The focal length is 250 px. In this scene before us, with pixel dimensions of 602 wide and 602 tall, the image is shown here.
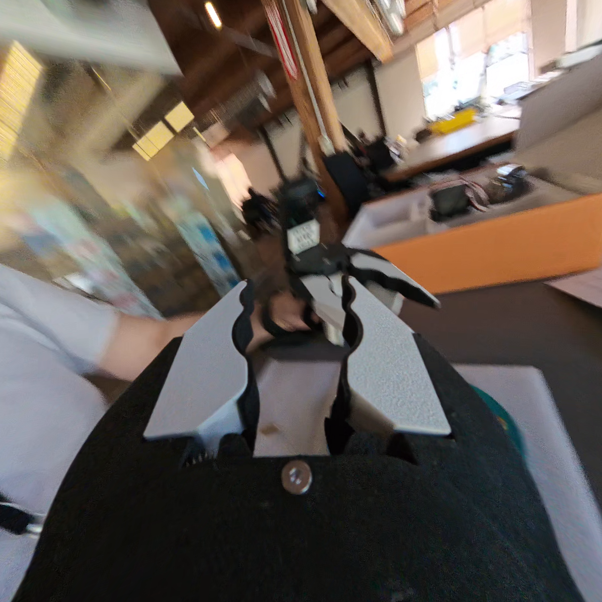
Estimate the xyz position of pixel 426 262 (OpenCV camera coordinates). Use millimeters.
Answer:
(165, -50, 331)

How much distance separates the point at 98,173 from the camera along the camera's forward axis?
2.12 m

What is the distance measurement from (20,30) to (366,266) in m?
3.04

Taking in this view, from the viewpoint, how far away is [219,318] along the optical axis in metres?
0.10

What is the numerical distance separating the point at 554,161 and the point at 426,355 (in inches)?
19.18

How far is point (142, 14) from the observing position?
2.48m

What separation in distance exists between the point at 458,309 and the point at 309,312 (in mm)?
183

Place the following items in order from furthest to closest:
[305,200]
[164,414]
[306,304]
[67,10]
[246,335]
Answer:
[67,10] → [306,304] → [305,200] → [246,335] → [164,414]

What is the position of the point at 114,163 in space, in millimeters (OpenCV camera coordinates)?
(-1641, -1210, 2228)

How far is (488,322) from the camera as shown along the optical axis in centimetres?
27.1

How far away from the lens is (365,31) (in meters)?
4.49

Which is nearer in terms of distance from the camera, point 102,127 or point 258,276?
point 102,127

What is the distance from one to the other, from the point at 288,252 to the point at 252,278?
3.23 meters

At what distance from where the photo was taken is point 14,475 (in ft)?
0.70

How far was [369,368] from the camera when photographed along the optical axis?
7.9 cm

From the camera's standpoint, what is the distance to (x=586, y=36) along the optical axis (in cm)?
408.5

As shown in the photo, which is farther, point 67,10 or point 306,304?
point 67,10
